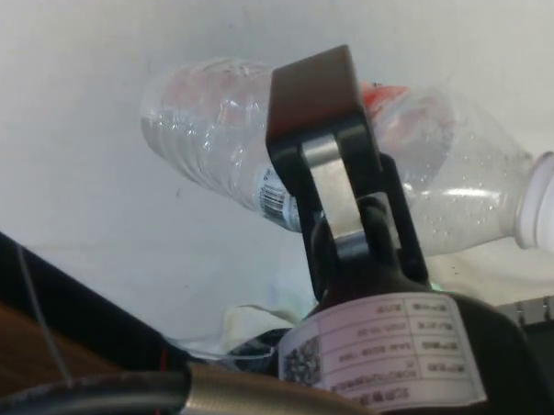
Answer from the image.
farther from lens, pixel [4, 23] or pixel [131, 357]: pixel [131, 357]
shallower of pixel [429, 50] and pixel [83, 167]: pixel [429, 50]
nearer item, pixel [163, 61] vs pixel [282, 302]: pixel [163, 61]
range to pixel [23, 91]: 19.5 in
